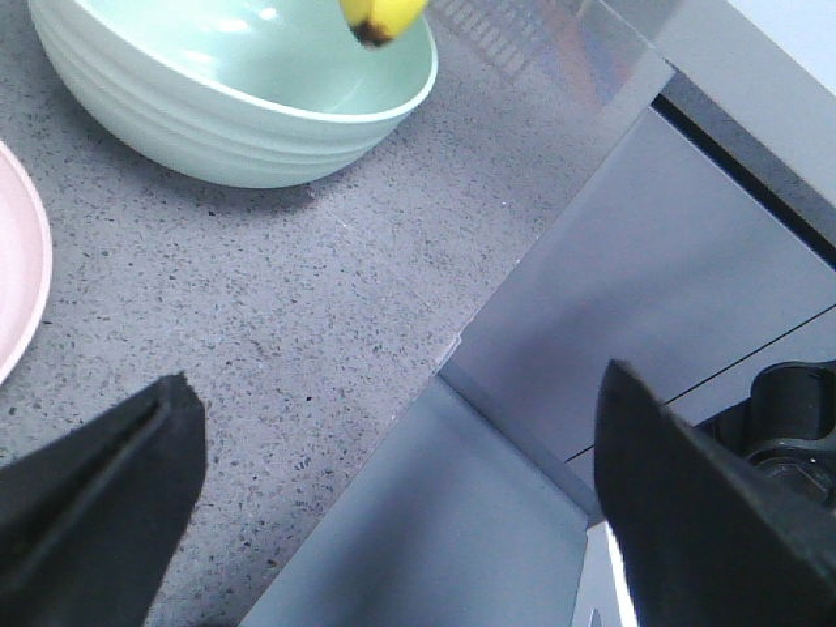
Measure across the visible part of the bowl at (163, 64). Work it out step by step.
Physical span ≈ 15.3 cm
Opposite edges: (73, 94), (427, 94)
Span in pixels = 427 - 73 = 354 px
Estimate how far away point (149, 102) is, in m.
0.25
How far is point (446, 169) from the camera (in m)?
0.46
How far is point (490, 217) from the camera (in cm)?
45.0
